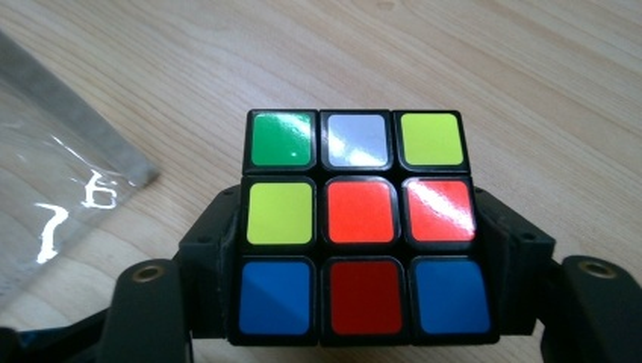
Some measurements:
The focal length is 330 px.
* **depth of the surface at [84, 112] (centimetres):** 11
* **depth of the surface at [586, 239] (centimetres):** 14
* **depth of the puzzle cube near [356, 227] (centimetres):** 7
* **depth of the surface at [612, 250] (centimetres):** 13
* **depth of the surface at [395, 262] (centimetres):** 7
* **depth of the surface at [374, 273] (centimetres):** 7
